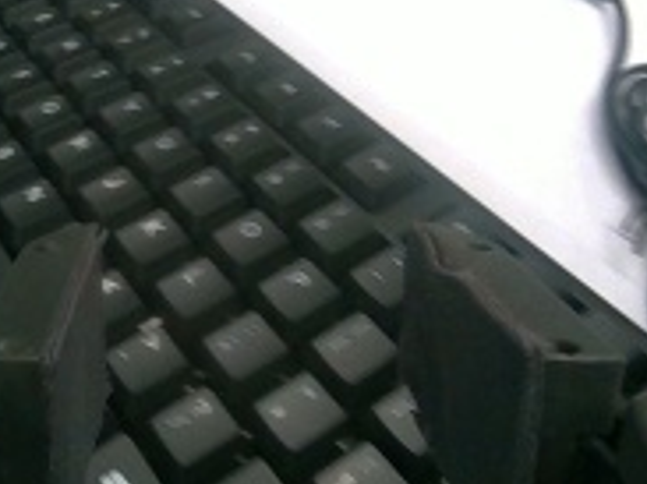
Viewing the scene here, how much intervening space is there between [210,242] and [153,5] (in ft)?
0.34

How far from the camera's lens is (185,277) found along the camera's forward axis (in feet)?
0.57

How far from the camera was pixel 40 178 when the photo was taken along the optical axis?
192mm

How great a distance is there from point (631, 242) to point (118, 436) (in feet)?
0.49

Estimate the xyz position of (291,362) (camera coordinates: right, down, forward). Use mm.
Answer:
(-7, 25, 164)

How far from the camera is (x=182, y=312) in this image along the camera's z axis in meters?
0.17

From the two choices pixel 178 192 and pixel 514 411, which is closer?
pixel 514 411

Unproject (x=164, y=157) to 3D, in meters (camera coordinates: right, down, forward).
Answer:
(-0.042, -0.022, 0.199)

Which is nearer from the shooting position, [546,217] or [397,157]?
[397,157]

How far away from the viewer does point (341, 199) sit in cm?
19.3

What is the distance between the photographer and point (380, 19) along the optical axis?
28.5cm

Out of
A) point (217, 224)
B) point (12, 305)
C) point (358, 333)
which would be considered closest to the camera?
point (12, 305)

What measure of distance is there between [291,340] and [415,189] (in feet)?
0.18

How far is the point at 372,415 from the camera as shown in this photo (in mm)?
156

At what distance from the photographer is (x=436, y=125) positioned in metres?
0.25

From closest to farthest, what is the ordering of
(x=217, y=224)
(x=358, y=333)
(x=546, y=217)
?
(x=358, y=333), (x=217, y=224), (x=546, y=217)

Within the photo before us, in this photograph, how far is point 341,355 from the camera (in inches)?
6.46

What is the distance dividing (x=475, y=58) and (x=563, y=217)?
0.07 metres

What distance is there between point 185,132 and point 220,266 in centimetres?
4.9

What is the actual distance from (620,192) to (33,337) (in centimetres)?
20.1

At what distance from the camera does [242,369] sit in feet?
0.52

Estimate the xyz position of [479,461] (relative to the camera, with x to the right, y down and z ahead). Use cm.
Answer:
(1.6, 2.3, 8.4)

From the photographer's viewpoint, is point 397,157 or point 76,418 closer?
point 76,418
